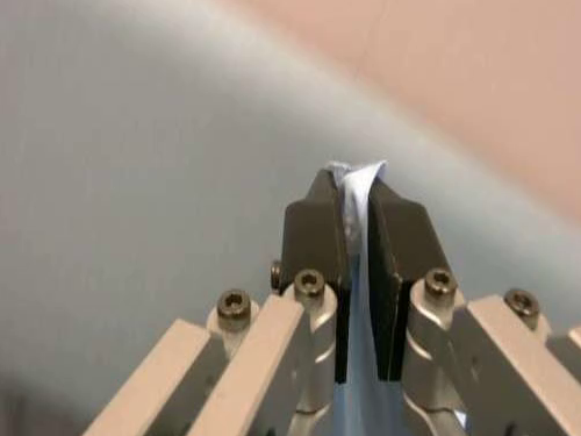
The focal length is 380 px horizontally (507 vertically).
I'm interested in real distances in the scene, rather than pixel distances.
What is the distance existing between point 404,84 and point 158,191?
0.291 metres

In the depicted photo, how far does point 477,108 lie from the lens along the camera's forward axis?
17.50 inches

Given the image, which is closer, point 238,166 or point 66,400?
point 238,166

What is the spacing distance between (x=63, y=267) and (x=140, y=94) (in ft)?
0.555

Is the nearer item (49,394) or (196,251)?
(196,251)

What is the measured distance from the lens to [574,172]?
46.0cm

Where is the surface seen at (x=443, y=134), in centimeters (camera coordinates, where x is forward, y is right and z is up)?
(46.1, 19.2, 7.9)

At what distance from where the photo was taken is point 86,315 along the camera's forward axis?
0.422 metres

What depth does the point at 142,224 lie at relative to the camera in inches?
14.71

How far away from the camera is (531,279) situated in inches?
15.33

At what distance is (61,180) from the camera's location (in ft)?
1.193

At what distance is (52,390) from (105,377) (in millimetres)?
70

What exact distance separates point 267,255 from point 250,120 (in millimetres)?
102

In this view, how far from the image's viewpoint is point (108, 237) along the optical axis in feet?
1.255

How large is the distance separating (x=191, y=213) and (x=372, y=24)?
0.254 metres

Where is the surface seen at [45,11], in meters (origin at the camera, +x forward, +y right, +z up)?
(0.343, -0.218, 0.139)

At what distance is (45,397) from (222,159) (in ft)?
1.090

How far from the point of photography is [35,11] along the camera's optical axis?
1.114 feet

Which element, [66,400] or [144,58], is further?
[66,400]

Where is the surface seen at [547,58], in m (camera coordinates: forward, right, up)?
(0.414, 0.299, 0.138)

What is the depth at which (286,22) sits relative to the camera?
16.82 inches
